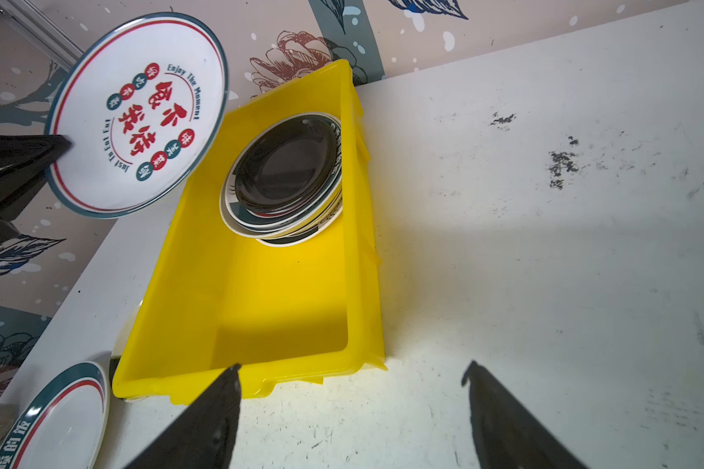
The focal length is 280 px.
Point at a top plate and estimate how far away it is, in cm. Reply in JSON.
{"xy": [138, 107], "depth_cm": 27.9}
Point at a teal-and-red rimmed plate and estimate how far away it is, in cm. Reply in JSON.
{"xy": [55, 435], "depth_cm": 37.0}
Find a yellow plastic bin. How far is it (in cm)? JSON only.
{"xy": [278, 310], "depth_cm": 33.4}
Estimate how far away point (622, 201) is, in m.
0.252
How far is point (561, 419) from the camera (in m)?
0.199
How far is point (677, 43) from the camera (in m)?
0.308
